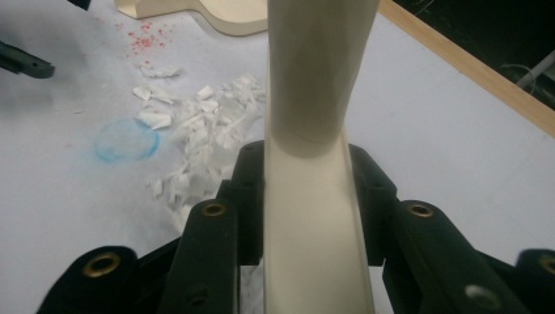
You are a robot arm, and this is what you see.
From where the picture was taken, the spot at (450,185) is about 26 cm away.
Going straight from the spot at (444,242) to the spot at (144,229) covers 19 cm.
The scene depth at the spot at (215,92) is 28 cm.
